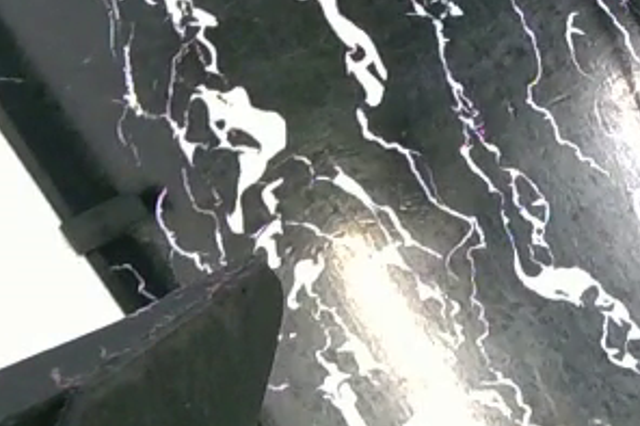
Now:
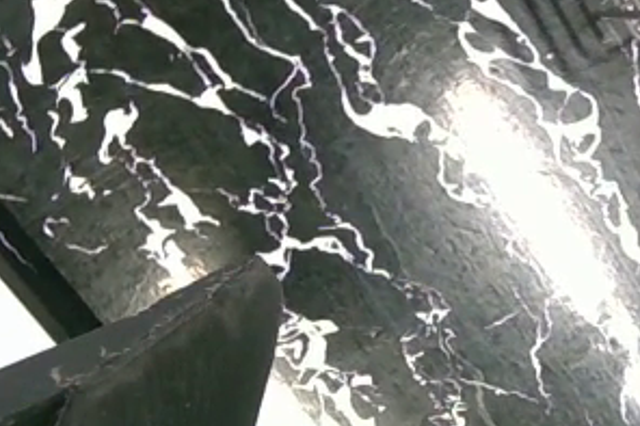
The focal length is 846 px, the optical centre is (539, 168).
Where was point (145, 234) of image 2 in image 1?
[323, 376]
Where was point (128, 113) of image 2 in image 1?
[316, 264]
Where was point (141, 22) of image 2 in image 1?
[333, 179]
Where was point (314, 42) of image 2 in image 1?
[491, 204]
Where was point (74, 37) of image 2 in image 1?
[273, 191]
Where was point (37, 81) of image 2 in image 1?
[239, 230]
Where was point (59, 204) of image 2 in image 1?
hidden
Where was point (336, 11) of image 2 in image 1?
[514, 174]
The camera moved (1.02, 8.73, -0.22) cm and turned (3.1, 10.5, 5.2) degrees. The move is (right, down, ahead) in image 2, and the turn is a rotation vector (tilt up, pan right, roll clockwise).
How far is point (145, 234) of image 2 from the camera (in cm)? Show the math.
Match in image 1: (323, 376)
Lens distortion: small
Corrected for the turn = (323, 376) rotated by (-3.1, -10.5, -5.2) degrees = (167, 469)
Shift in y = 469 - 234 = 235 px
Pixels from centre = 469 - 168 = 301 px
Depth = (focal length * move down - pixels from centre * move ahead) / shift = (846 * 8.73 - 301 * (-0.22)) / 235 = (7385.58 - (-66.22)) / 235 = 7451.8 / 235 = 31.7 cm
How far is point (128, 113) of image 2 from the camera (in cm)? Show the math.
Match in image 1: (316, 264)
Lens distortion: small
Corrected for the turn = (316, 264) rotated by (-3.1, -10.5, -5.2) degrees = (150, 348)
Shift in y = 348 - 113 = 235 px
Pixels from centre = 348 - 168 = 180 px
Depth = (focal length * move down - pixels from centre * move ahead) / shift = (846 * 8.73 - 180 * (-0.22)) / 235 = (7385.58 - (-39.6)) / 235 = 7425.18 / 235 = 31.6 cm
